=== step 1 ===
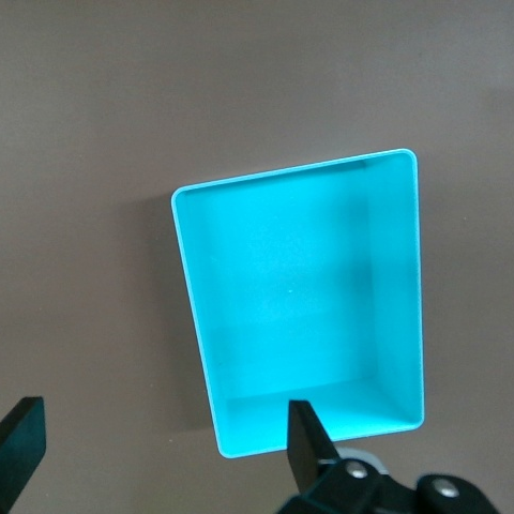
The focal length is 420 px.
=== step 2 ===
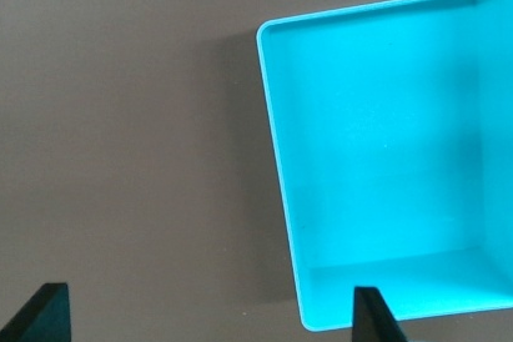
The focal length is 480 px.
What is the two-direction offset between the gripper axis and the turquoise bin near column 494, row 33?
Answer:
26.3 centimetres to the right, 11.1 centimetres up
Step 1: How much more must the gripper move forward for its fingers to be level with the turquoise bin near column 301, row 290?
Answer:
37.0 centimetres
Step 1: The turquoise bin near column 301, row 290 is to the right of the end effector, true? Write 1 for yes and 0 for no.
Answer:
1
